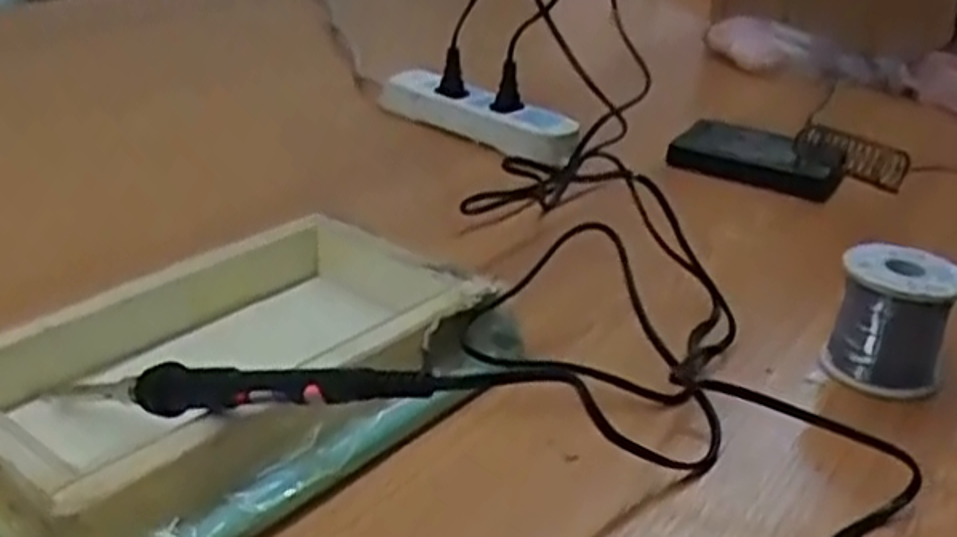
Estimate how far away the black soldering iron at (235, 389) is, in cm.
41.2
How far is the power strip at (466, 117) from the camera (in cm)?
85.1
